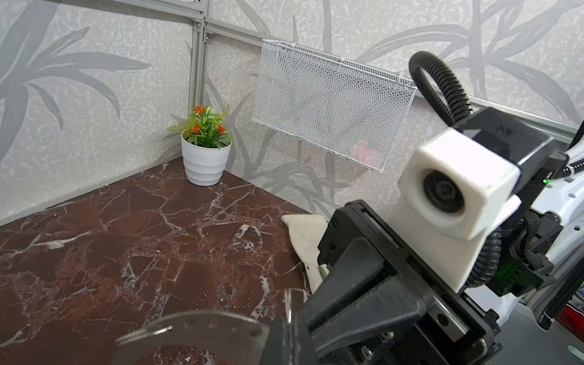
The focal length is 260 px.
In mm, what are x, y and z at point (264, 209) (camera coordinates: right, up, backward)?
(-74, -66, -703)

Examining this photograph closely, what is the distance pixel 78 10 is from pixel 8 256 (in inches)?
16.72

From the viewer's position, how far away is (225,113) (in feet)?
2.698

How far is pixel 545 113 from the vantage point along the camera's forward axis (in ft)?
1.735

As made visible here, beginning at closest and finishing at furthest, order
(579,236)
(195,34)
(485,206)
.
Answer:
(485,206)
(579,236)
(195,34)

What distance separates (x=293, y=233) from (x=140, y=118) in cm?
49.6

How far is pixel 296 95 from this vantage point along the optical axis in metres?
0.668

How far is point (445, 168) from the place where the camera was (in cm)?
10.2

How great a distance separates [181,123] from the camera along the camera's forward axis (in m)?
0.838

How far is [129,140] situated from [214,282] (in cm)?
45.1

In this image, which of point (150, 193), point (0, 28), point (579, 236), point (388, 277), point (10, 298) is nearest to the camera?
point (388, 277)

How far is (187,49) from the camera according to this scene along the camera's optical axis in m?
0.750

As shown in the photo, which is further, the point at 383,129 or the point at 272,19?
the point at 272,19

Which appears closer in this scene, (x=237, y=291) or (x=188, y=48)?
(x=237, y=291)

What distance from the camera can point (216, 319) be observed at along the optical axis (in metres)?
0.099

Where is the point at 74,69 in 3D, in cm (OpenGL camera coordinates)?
(-43.7, 21.2, -52.2)

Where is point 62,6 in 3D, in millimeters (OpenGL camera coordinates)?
(-414, 297, -467)

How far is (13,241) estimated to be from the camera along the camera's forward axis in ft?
1.455

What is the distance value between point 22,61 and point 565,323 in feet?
3.891

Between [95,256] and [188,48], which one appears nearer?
[95,256]

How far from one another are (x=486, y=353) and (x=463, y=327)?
0.046 feet

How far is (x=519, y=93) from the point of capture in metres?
0.535

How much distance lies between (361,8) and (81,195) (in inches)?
28.91
